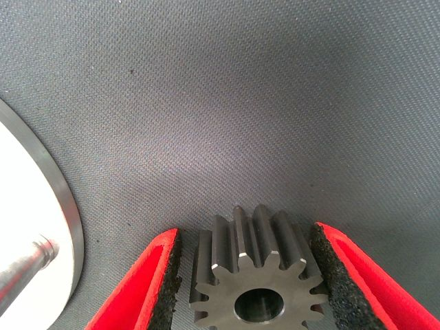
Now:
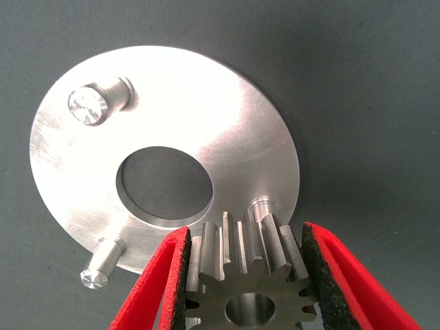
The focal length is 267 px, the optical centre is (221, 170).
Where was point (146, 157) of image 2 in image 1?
out of view
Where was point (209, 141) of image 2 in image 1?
out of view
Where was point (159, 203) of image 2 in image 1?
out of view
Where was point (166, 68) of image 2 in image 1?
out of view
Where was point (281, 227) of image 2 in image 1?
on the gripper
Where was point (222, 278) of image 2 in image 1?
moved
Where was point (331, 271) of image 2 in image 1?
on the gripper
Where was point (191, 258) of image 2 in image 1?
on the gripper
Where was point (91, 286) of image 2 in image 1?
out of view
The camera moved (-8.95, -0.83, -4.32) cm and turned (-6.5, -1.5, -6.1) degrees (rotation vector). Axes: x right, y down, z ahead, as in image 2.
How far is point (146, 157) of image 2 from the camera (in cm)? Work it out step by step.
In image 1: out of view, so can't triangulate
Depth ≈ 13.5 cm
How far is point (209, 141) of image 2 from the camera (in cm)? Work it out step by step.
In image 1: out of view, so can't triangulate
Depth ≈ 12.4 cm
